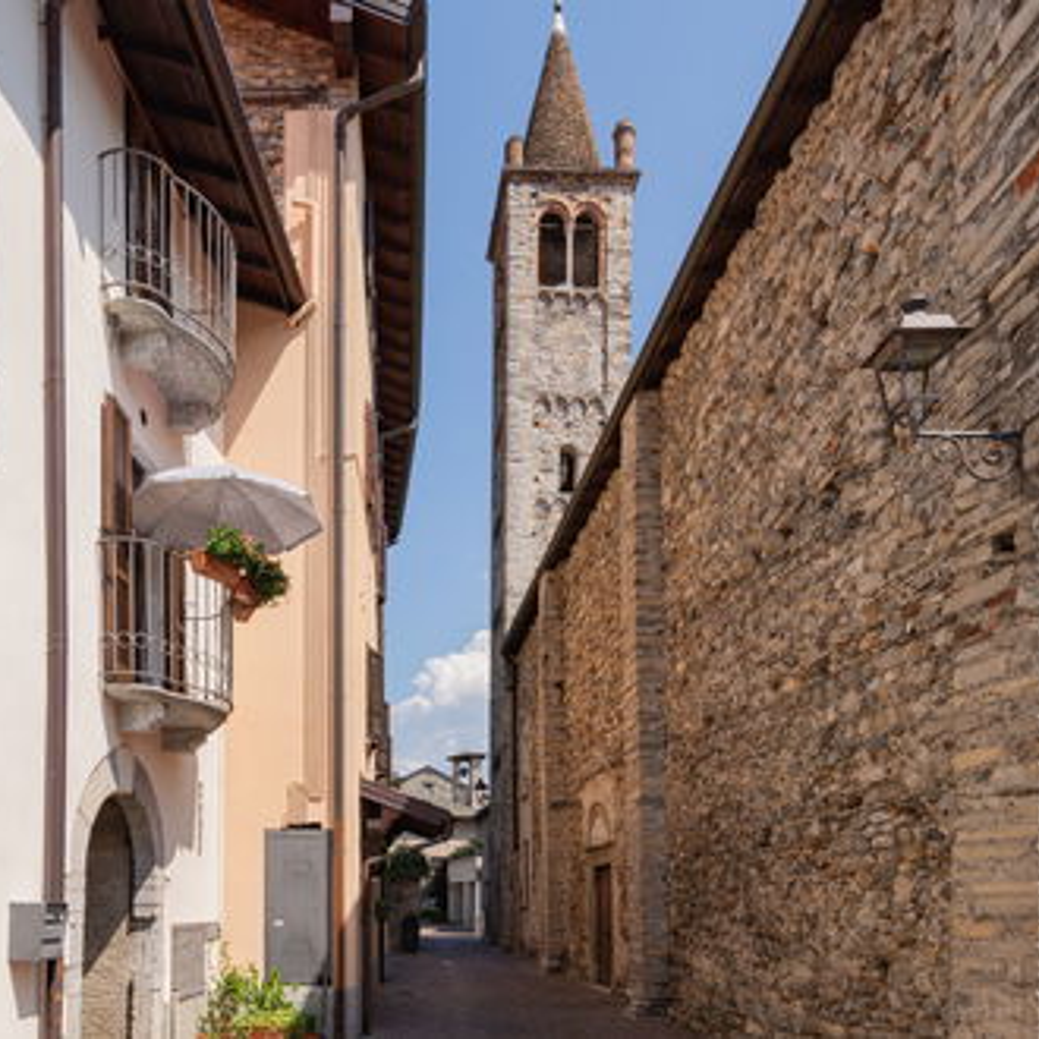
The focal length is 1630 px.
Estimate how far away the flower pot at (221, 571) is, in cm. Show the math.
Edge pixels: (189, 557), (246, 586)
Physical span ≈ 35.4 cm
Apparent span = √((246 - 189)² + (586 - 557)²) = 64 px
Distance from the camera = focal length × physical span / apparent span = 1630 × 35.4 / 64 = 901.6 cm
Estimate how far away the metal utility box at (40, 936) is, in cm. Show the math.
Edge pixels: (37, 902), (37, 962)
Physical span ≈ 24.7 cm
Apparent span = 962 - 902 = 60 px
Distance from the camera = focal length × physical span / apparent span = 1630 × 24.7 / 60 = 671.0 cm
